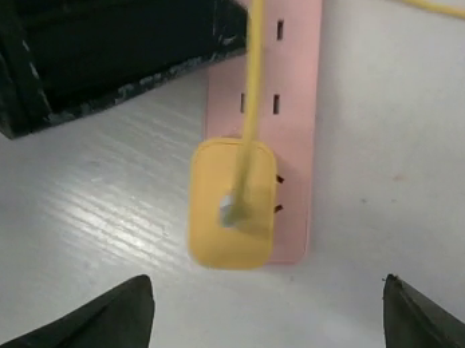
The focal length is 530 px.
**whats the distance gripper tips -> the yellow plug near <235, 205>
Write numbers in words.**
three centimetres

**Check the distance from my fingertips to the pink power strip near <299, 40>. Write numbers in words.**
ten centimetres

